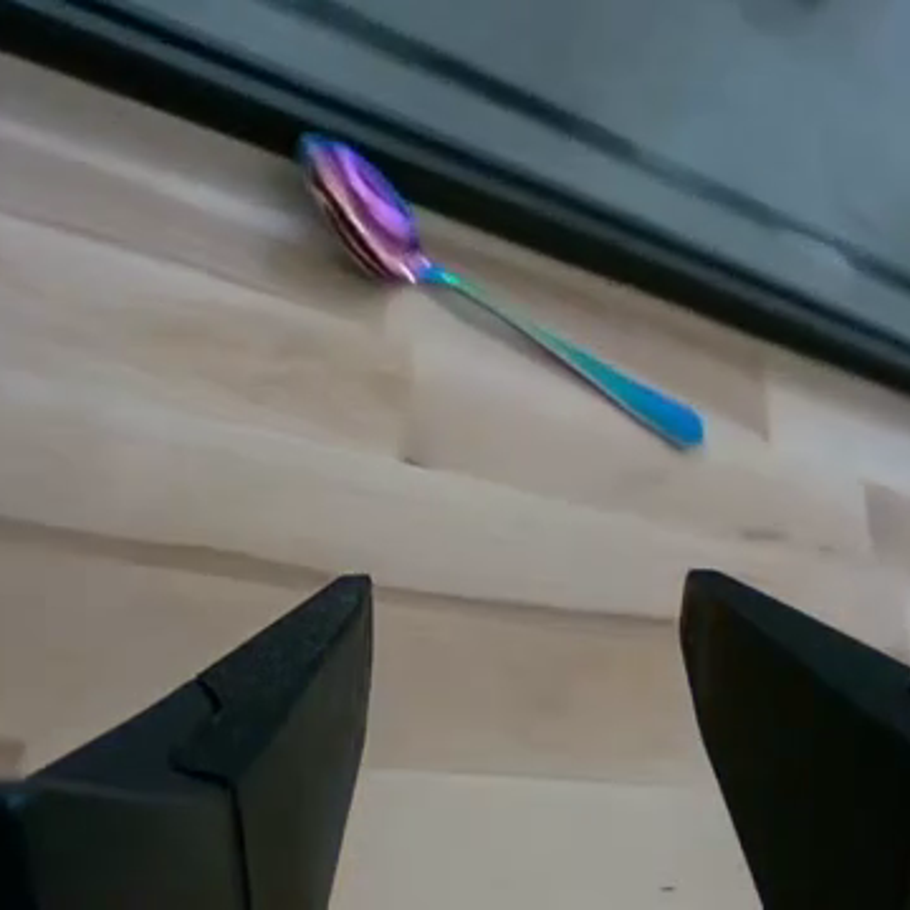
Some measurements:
Operator: How much left-right adjustment before the fingers are lined up with the black frame rail at (x=635, y=254)?
Robot: right: 0.057 metres
Operator: Is the black frame rail at (x=635, y=254) still farther away than 0.1 metres along the line the tool tip is pointing? Return a boolean.
Robot: true
Operator: How far up or down in the gripper frame must the TCP shift to be aligned with the purple-and-blue spoon at (x=489, y=302)?
Robot: up: 0.010 metres
Operator: what is distance of the purple-and-blue spoon at (x=489, y=302) to the camera
Robot: 0.286 metres
